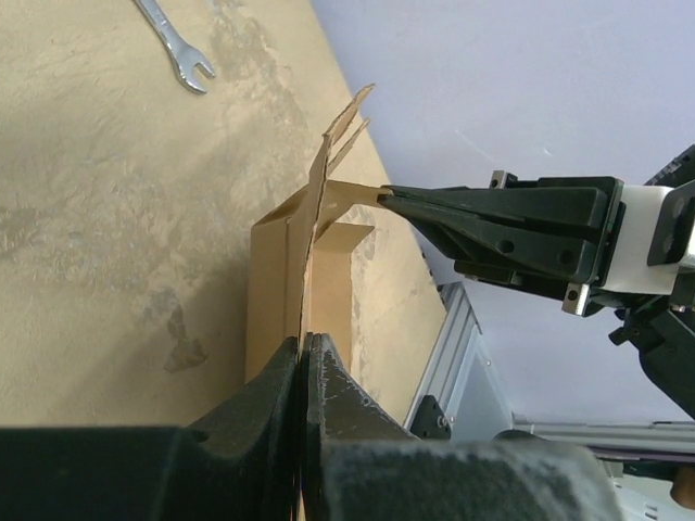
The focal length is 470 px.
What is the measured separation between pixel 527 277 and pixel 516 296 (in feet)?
1.28

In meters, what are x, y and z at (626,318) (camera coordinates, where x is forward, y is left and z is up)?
(0.324, -0.191, -0.040)

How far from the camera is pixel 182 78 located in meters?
0.33

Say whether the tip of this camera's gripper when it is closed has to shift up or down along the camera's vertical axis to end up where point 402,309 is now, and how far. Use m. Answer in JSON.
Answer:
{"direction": "down", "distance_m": 0.033}

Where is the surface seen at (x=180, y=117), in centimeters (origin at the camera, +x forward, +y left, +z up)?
(33.1, 12.0, 10.2)

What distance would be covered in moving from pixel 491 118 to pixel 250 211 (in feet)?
1.06

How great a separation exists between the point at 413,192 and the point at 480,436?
0.50m

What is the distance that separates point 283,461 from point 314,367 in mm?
32

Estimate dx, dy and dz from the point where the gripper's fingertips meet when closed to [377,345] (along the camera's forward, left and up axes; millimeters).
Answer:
(348, -43, -65)

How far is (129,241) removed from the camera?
28.3 cm

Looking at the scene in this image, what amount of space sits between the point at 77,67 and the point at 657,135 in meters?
0.53

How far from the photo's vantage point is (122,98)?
0.29 m

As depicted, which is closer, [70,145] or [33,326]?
[33,326]

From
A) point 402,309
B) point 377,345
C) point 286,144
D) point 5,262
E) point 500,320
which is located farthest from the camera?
point 500,320

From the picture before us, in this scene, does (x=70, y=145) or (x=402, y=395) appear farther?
(x=402, y=395)

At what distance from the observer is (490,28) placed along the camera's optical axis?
493 mm

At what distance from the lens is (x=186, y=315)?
30.8 centimetres

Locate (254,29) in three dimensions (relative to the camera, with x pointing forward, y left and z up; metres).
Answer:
(0.414, 0.083, 0.206)

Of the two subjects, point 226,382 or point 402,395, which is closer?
point 226,382

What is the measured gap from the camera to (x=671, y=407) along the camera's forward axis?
0.66 m

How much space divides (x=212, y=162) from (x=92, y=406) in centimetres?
18.7

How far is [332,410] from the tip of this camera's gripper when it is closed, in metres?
0.06

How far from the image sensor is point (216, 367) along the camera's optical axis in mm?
322

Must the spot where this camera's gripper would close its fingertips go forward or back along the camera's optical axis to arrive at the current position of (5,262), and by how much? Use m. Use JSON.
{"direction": "forward", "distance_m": 0.079}

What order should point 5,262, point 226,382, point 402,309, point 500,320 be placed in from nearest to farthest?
point 5,262, point 226,382, point 402,309, point 500,320

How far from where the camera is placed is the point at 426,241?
2.156 ft

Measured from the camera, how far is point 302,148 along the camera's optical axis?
1.457 feet
